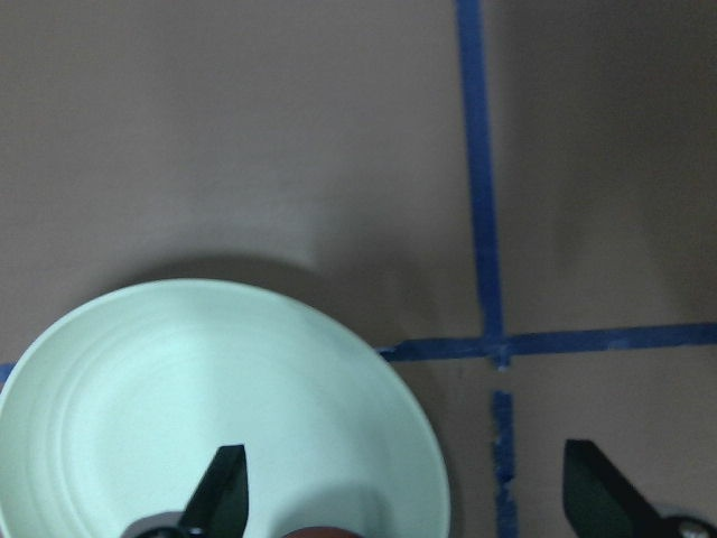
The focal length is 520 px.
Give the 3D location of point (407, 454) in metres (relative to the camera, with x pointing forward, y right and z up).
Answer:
(0.221, 0.019, -0.078)

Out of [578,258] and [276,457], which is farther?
[276,457]

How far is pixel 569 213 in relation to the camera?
21.6 cm

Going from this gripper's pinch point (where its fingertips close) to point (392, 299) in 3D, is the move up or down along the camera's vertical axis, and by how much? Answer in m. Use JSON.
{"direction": "up", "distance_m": 0.045}

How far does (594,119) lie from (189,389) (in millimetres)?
208

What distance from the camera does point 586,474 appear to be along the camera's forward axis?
0.131 meters

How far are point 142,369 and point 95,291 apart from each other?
41 millimetres

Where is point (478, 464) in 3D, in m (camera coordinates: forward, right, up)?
(0.239, 0.054, -0.089)

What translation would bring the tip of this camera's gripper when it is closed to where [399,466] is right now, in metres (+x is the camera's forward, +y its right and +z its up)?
(0.066, 0.004, -0.028)

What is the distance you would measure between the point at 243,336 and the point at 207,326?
0.053 ft

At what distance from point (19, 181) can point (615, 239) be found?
10.17 inches

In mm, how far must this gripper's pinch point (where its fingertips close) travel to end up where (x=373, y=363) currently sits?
56

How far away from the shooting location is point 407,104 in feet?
0.697

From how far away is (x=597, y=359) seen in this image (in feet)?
0.743

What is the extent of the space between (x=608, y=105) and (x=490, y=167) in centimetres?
5.2

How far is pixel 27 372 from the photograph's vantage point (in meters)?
0.215

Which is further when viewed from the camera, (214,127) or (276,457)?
(276,457)

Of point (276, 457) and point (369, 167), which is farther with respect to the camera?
point (276, 457)

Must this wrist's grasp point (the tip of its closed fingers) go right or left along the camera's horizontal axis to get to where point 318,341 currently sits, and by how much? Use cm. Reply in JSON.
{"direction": "left", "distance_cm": 3.1}

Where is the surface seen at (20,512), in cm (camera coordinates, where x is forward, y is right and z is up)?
(23.4, -15.5, -11.0)

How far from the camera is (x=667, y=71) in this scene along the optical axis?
0.204 m

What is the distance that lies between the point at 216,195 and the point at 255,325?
5.9 centimetres

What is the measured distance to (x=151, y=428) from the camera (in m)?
0.240

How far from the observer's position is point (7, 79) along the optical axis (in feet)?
0.723

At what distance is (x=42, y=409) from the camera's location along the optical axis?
0.231 metres
